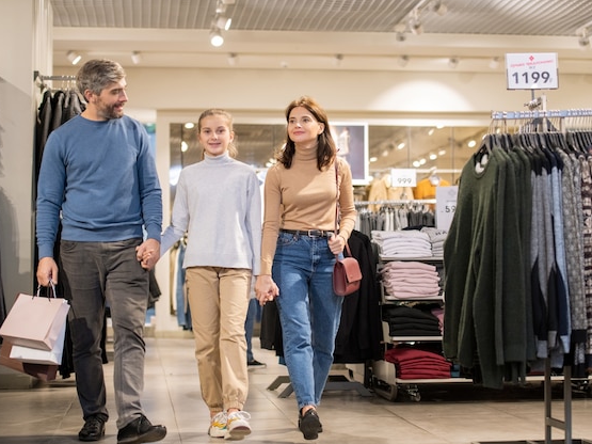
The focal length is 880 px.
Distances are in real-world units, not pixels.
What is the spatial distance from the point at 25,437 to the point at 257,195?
153 centimetres

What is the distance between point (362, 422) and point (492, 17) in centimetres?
623

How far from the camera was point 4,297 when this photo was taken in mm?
5950

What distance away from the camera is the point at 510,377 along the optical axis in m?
3.19

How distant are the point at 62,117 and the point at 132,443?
3.06m

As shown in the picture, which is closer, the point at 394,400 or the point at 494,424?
the point at 494,424

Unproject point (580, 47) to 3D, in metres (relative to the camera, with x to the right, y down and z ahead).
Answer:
(3.32, -2.03, 10.20)

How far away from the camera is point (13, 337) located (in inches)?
140

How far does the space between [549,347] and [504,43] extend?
760cm

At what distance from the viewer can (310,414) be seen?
148 inches

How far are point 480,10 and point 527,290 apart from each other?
662cm

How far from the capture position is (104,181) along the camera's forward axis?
3796 millimetres

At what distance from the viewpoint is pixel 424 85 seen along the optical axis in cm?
1146

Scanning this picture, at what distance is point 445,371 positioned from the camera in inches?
213

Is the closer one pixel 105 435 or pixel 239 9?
pixel 105 435

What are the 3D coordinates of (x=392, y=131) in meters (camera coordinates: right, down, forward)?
(1.28, -1.20, 11.73)

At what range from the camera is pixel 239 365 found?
3859 millimetres

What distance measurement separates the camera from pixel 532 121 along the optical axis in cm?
381

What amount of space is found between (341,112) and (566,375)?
8.24 meters

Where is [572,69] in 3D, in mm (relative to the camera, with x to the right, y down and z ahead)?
(3603, -1982, 11429)

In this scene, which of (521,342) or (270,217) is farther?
(270,217)

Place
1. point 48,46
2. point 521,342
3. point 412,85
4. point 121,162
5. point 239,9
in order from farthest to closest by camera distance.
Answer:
1. point 412,85
2. point 239,9
3. point 48,46
4. point 121,162
5. point 521,342

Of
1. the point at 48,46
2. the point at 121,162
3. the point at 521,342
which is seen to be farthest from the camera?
the point at 48,46
